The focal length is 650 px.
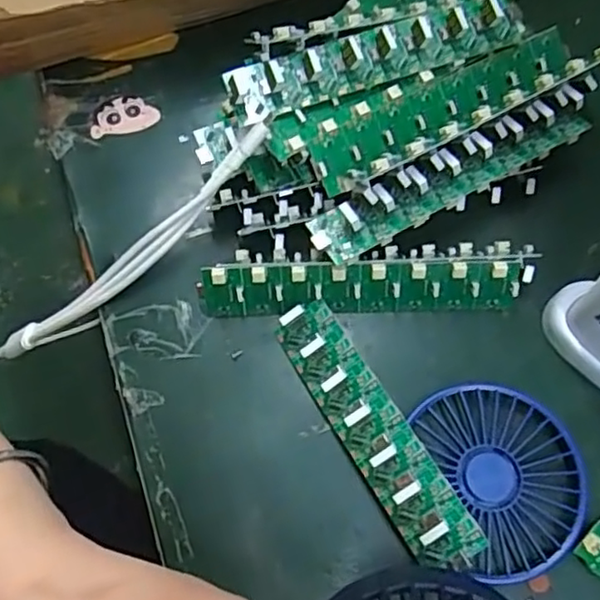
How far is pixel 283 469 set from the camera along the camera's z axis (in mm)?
313

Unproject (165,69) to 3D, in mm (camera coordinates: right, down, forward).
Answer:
(-81, -139, 395)

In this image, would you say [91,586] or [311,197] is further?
[311,197]

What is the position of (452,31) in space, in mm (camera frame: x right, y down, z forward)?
(78, -138, 336)

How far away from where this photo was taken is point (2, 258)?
113.9 centimetres

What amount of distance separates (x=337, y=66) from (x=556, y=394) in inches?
7.79

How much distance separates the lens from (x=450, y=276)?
323mm

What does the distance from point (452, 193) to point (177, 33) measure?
0.20 m

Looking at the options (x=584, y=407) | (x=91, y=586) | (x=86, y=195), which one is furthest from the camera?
(x=86, y=195)

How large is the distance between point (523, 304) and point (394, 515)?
0.13 meters

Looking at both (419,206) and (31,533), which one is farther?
(419,206)

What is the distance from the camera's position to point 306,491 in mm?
308

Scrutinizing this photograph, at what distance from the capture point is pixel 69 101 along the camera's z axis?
0.39m

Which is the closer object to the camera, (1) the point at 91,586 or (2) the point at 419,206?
(1) the point at 91,586

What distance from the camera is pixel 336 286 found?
329 millimetres

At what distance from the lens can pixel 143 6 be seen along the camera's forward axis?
359mm

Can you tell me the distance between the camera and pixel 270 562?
0.30 meters

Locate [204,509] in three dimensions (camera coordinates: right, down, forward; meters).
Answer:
(-0.045, 0.099, 0.308)

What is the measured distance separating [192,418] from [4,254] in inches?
37.43

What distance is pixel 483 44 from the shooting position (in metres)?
0.34

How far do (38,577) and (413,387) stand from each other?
0.19 meters

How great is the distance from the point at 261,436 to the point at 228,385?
3.1 cm

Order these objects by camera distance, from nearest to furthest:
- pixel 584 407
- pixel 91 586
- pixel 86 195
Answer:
pixel 91 586
pixel 584 407
pixel 86 195
